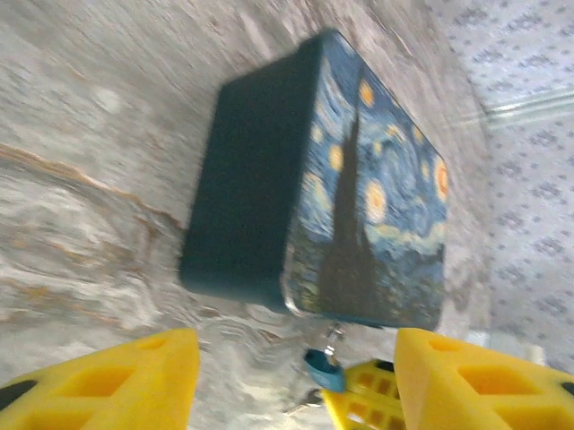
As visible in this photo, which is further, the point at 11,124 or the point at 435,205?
the point at 435,205

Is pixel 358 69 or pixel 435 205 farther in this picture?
pixel 435 205

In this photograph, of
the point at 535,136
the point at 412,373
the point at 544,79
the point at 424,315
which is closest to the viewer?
the point at 412,373

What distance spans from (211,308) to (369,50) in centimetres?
29.7

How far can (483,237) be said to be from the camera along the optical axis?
68.1cm

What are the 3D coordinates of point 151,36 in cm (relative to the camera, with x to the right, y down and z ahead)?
(-6.9, -8.8, 17.1)

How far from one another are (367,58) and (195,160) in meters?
0.238

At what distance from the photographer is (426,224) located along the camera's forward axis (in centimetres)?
23.2

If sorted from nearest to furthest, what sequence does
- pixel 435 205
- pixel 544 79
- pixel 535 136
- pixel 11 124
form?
pixel 11 124
pixel 435 205
pixel 544 79
pixel 535 136

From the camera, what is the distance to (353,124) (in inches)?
6.60

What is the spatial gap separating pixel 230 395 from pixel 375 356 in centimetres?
17.4

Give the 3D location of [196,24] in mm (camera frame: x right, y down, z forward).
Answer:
(-52, -105, 193)

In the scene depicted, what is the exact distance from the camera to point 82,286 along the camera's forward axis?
142mm

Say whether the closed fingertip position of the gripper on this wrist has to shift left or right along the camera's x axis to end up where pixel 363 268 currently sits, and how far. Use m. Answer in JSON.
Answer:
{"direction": "right", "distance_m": 0.033}

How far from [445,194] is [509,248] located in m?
0.600

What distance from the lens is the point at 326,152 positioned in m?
0.148

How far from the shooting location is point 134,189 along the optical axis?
16.1 cm

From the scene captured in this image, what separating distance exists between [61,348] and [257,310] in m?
0.106

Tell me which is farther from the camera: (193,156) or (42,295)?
(193,156)

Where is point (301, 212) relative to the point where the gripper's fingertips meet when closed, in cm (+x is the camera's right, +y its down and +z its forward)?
(0.3, -3.6, 4.0)

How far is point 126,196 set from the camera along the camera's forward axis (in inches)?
6.23

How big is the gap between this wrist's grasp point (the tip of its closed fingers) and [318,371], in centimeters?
13.2

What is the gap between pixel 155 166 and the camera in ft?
0.557

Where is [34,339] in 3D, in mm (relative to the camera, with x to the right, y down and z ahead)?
(-95, 46, 129)

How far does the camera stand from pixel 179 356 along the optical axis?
80 mm

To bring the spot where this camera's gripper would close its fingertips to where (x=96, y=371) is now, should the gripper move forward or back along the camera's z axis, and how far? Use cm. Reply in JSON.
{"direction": "back", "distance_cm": 2.3}

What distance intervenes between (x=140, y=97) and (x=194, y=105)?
0.099 feet
